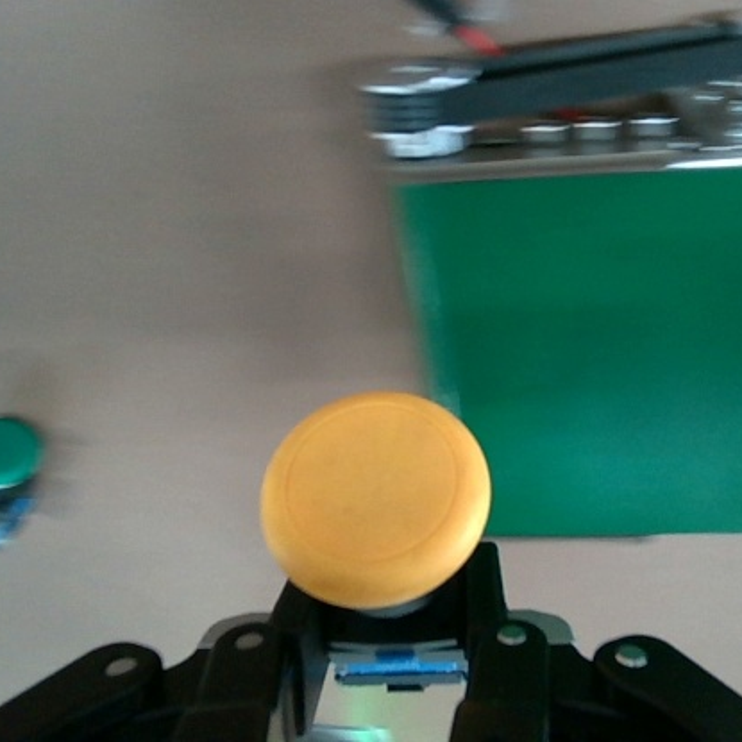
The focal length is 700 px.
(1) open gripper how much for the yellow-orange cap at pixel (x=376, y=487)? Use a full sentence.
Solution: The real width of the yellow-orange cap at pixel (x=376, y=487) is roughly 39 mm.
